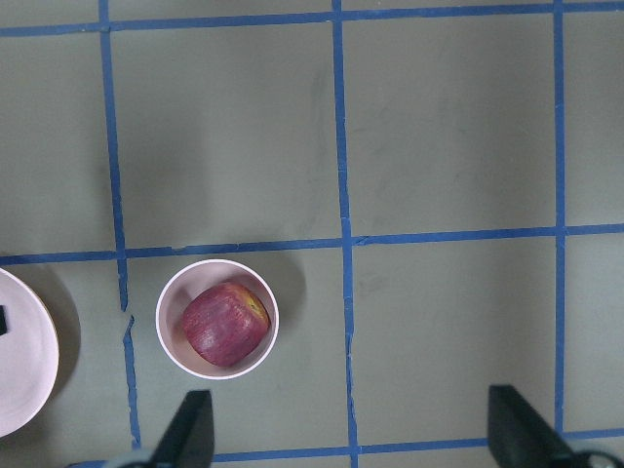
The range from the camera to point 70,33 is 0.471 m.
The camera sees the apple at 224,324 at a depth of 0.454 m.
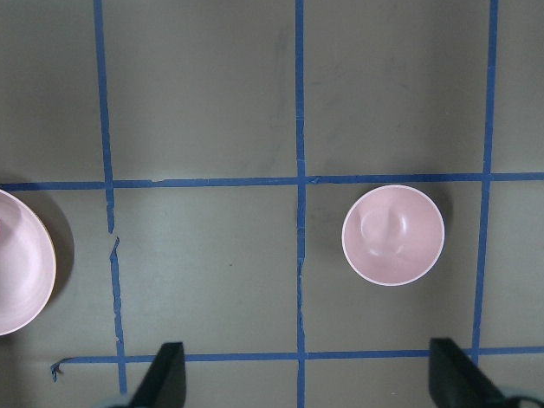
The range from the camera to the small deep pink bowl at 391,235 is 0.520 m.
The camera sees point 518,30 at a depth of 0.489 m.
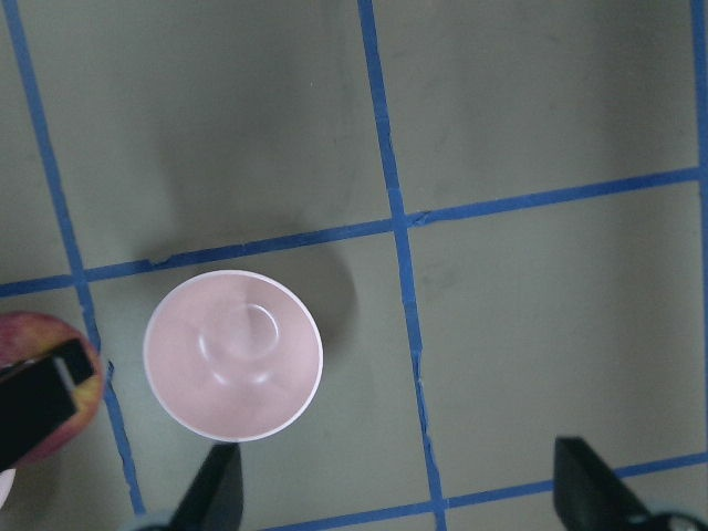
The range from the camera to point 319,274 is 0.395 m.
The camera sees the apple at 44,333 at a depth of 0.265 m.
